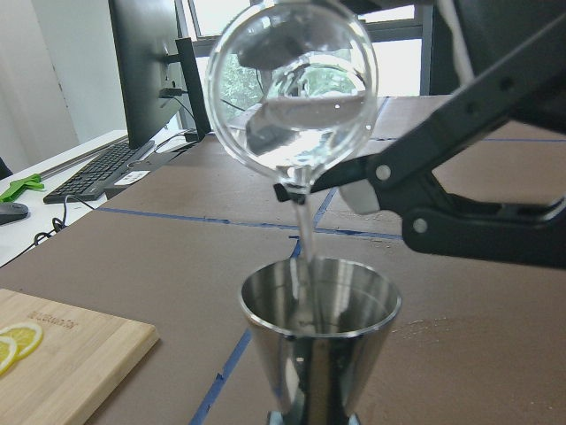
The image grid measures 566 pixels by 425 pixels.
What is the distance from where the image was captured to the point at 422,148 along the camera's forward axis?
0.121 meters

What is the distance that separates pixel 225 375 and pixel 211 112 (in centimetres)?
30.2

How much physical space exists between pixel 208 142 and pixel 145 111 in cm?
16.3

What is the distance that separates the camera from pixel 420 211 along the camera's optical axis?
13.0 cm

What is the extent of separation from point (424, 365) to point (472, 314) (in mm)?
85

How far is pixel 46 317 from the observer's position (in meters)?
0.440

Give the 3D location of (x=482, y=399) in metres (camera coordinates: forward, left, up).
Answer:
(0.320, -0.155, -0.144)

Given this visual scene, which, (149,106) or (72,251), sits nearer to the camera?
(72,251)

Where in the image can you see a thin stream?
(305,239)

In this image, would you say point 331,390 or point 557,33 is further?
point 331,390

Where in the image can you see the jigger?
(319,341)

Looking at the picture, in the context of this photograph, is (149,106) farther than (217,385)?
Yes

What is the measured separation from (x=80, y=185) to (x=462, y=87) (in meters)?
1.128

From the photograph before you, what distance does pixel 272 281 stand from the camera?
0.520 ft

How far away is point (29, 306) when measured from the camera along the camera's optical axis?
0.461 m

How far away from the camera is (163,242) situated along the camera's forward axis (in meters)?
0.598

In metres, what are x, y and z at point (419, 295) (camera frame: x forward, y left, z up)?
(0.435, -0.144, -0.085)

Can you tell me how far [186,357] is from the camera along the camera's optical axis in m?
0.393

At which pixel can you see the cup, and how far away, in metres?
(292, 96), 0.129 metres

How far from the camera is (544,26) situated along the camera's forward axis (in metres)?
0.098
